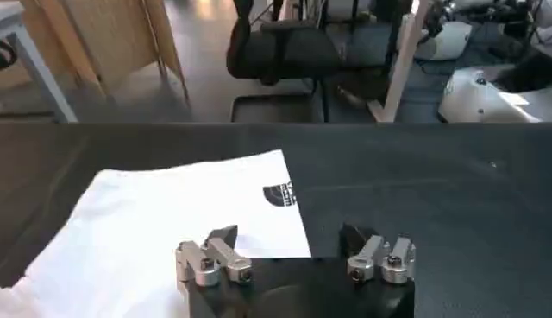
Depth reading at the sleeve near (172, 216)? Roughly is fine.
=> about 0.24 m
Camera-to-surface at (112, 138) range? Roughly is fine.
=> about 0.32 m
Depth estimate for the surface at (231, 160), please. Roughly is fine.
=> about 0.29 m
Compute the depth of the surface at (133, 200) in camera coordinates. Roughly is fine.
=> about 0.26 m
The surface at (364, 168) — depth? Roughly is fine.
=> about 0.28 m
Can you tell if the surface at (237, 112) is more than 1 m away from the camera? (Y/N)
=> Y
